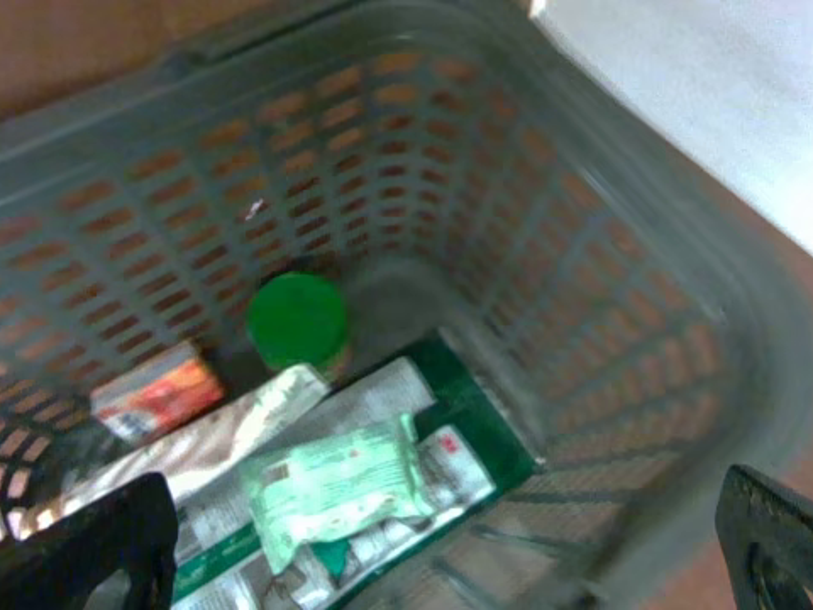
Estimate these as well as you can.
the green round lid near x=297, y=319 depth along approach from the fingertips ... 28.1 centimetres
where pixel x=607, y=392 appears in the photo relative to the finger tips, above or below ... Above
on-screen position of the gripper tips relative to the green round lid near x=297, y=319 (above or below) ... Below
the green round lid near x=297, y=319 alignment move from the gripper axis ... Left: 11.0 centimetres, down: 11.1 centimetres
